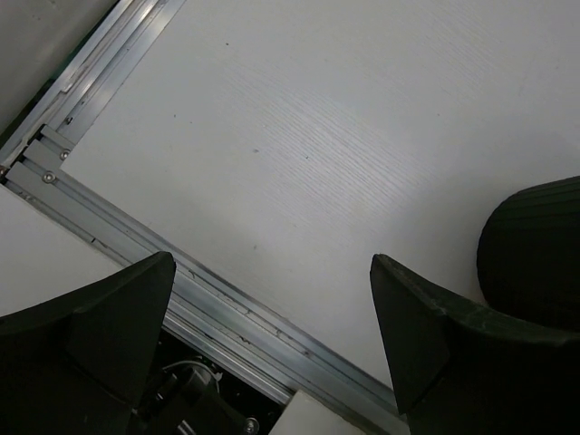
In this image, the depth of point x=178, y=275 is roughly thirty-nine centimetres.
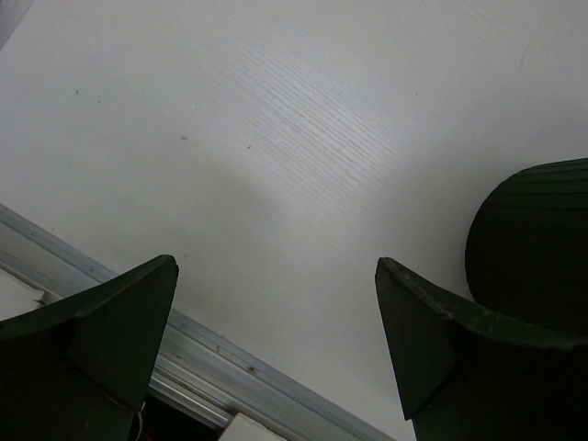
In this image, the depth of point x=435, y=201 is roughly thirty-five centimetres.
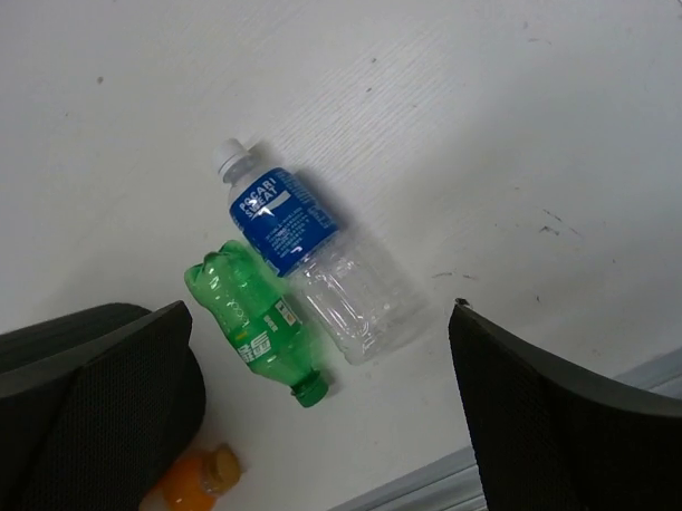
In this image, the depth of point x=643, y=107 is roughly thirty centimetres.
